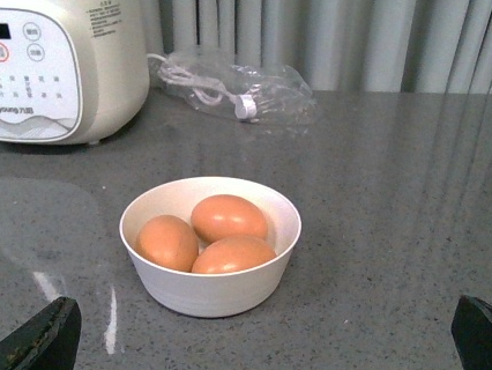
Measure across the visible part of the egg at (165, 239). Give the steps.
Physical size ≈ 4.2 cm
Endpoints: (142, 228), (197, 255)
Size in the image = sqrt((197 - 142)^2 + (255 - 228)^2) = 61 px
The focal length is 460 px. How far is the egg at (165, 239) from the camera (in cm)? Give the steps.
Depth = focal length * physical size / size in the image = 460 * 4.2 / 61 = 31.7 cm
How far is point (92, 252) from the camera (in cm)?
35.1
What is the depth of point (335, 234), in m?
0.374
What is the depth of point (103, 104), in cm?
48.5
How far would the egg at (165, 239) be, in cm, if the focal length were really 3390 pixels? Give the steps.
Depth = focal length * physical size / size in the image = 3390 * 4.2 / 61 = 233.4 cm
